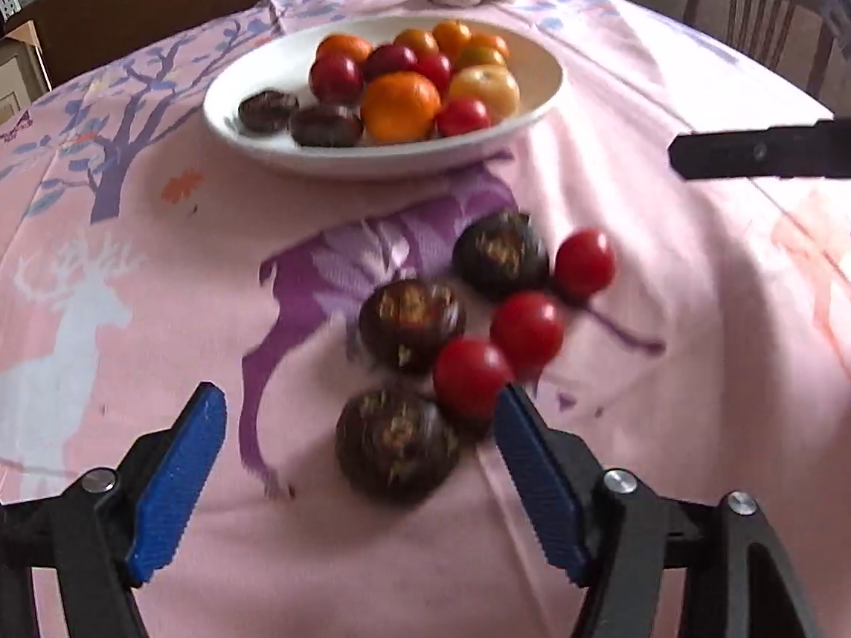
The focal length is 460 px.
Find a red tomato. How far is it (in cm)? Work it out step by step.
Position in the image: (470, 374)
Opposite edges: (450, 411), (490, 342)
Apparent size = sqrt((490 - 450)**2 + (411 - 342)**2) = 80 px
True size ~ 2.7 cm
Depth = focal length * true size / apparent size = 460 * 2.7 / 80 = 15.5 cm
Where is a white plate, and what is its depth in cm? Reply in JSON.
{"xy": [280, 65], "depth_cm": 36.0}
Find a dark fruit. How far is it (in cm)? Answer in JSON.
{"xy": [396, 444], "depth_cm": 13.6}
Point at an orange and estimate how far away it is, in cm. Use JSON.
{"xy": [400, 105], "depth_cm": 24.2}
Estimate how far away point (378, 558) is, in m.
0.130
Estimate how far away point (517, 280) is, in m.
0.180
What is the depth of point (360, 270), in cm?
21.9
